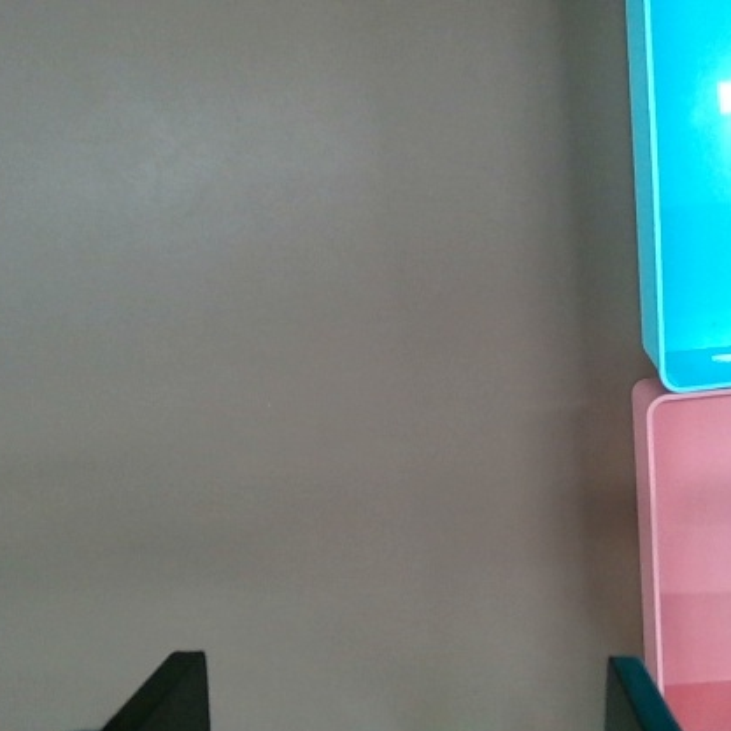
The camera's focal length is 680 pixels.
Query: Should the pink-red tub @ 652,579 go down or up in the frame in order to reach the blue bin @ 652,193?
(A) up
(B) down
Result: A
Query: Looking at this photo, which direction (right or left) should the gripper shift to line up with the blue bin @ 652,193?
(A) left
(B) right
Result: B
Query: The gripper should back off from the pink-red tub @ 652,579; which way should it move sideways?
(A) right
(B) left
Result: B
